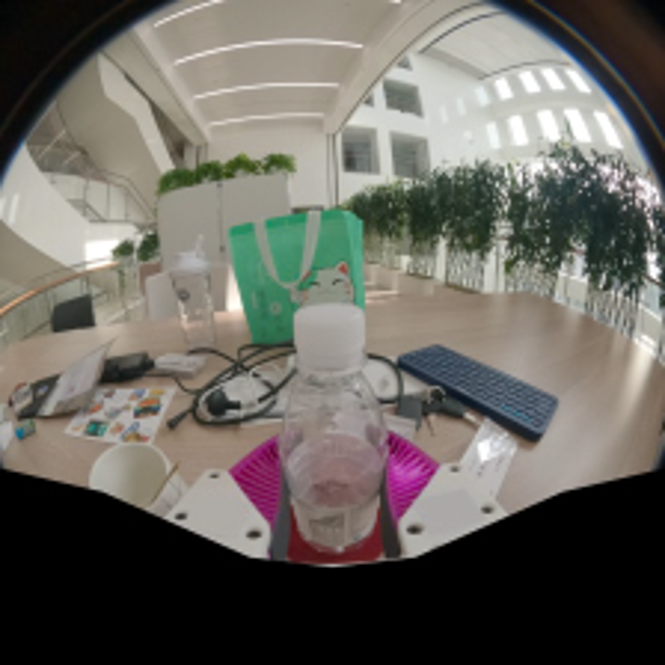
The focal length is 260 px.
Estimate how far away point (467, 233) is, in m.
2.287
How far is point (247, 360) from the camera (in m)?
0.445
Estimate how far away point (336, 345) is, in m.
0.091
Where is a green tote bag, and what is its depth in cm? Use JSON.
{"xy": [286, 265], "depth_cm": 45.6}
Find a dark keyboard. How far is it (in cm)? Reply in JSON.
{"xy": [512, 402], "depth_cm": 27.6}
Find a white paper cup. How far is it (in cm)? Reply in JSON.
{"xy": [149, 464], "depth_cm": 14.5}
